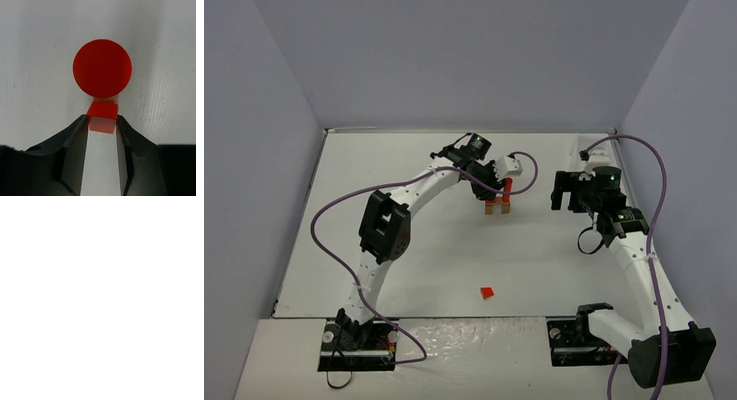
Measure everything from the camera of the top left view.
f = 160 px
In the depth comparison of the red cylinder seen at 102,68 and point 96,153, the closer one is the red cylinder seen at 102,68.
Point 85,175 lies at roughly 25.4 cm from the camera.
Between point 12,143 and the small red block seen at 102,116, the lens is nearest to the small red block seen at 102,116.
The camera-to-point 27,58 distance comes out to 22.8 cm.
